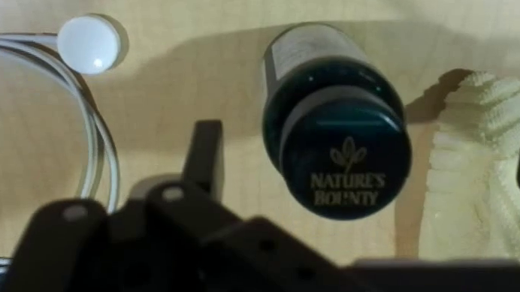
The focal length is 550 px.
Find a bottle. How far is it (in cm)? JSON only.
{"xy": [333, 123], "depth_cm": 16.0}
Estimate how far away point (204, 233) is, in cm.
10.0
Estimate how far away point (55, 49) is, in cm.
26.0
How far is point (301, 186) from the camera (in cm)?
16.5
